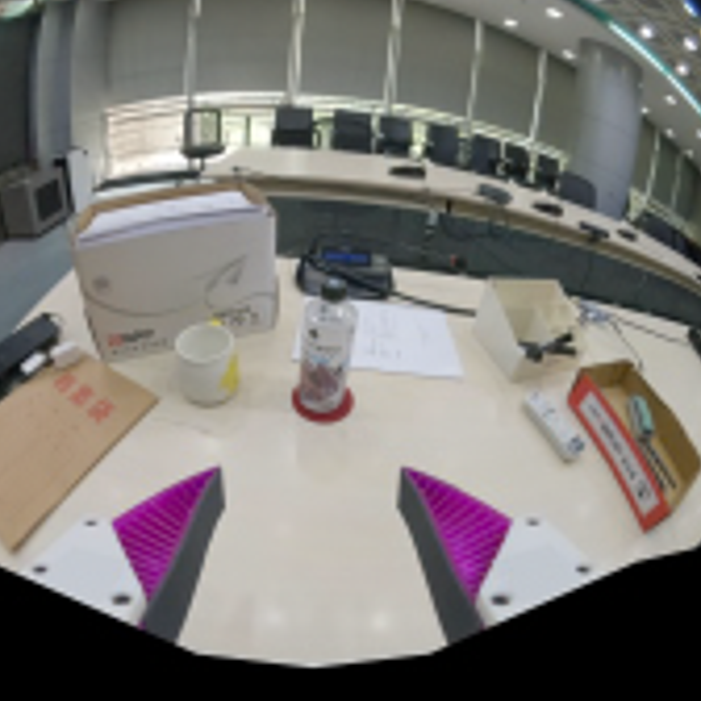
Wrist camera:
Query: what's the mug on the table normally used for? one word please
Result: drinking
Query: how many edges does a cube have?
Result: a cube has 12 edges.
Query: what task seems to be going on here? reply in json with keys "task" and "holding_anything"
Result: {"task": "gripper reaching over a tabletop, maybe about to pick something up", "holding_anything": false}
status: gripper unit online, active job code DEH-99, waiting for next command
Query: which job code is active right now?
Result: job code DEH-99
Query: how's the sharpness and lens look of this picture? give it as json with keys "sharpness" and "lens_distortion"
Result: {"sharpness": "a bit blurry", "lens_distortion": "strong fisheye"}
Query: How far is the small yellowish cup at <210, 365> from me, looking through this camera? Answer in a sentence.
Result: The small yellowish cup at <210, 365> lies at roughly 448 millimeters from the camera.
